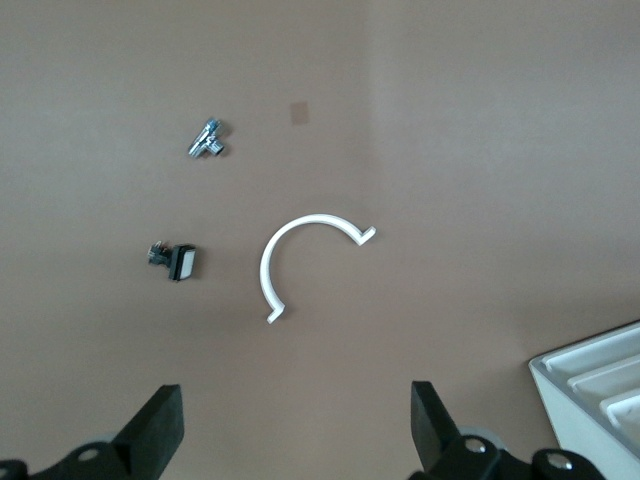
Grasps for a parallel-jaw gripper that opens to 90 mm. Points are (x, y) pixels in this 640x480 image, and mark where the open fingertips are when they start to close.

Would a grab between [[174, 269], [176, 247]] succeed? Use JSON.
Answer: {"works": false, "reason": "too_narrow"}

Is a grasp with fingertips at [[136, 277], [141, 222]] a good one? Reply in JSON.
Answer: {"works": false, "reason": "misses"}

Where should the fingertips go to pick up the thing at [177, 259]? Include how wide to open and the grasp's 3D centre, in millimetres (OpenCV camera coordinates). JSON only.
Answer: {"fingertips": [[171, 285], [179, 231]], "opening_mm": 82, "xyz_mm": [-215, 21, 563]}

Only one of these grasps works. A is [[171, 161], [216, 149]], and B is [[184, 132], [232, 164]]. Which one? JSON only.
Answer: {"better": "B", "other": "finger_hits_object"}

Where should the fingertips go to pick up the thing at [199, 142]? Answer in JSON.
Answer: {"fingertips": [[195, 131], [228, 155]]}

